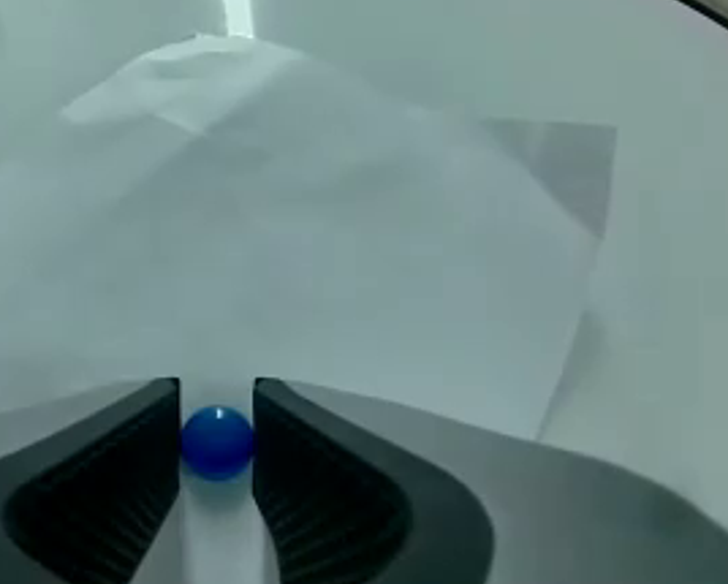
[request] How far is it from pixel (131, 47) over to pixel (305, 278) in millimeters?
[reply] 154 millimetres
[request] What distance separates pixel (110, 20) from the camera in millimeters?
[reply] 165 millimetres
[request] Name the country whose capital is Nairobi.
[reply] Kenya
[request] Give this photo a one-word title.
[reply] Grip
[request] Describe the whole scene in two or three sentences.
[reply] Two dark, ridged gripper fingers hold a small, shiny blue ball at the bottom of the view. Beyond them, thin whitish sheets that look like paper lie on a pale surface. The whole picture has a slightly greenish tint.
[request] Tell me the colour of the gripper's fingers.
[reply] The gripper's fingers are black.
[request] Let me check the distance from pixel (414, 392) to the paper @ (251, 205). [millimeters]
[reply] 76 millimetres
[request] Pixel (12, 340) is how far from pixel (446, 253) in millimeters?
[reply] 140 millimetres
